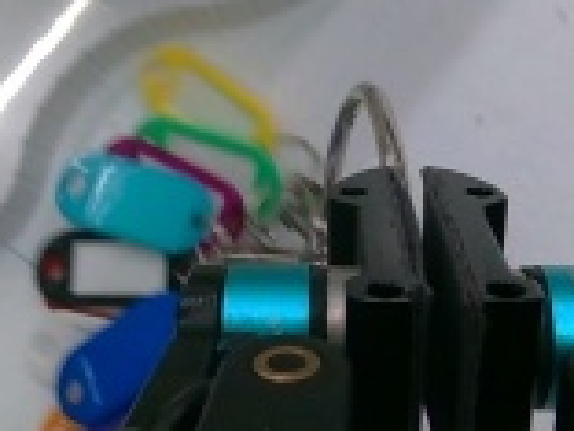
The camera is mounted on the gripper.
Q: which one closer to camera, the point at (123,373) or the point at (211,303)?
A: point at (211,303)
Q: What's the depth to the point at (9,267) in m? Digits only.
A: 0.237
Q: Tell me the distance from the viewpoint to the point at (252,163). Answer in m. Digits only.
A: 0.228
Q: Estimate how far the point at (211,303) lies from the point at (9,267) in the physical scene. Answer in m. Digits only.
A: 0.170
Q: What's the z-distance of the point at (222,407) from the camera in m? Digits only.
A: 0.064
